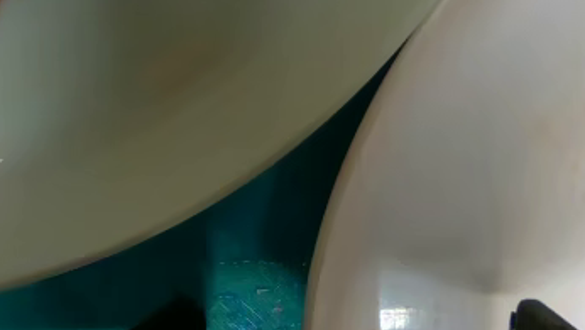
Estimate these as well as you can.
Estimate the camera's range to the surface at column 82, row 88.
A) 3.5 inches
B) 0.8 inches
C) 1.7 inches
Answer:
A
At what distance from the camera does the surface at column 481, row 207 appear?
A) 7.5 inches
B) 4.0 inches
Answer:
B
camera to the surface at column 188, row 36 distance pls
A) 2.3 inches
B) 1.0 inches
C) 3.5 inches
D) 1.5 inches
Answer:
C
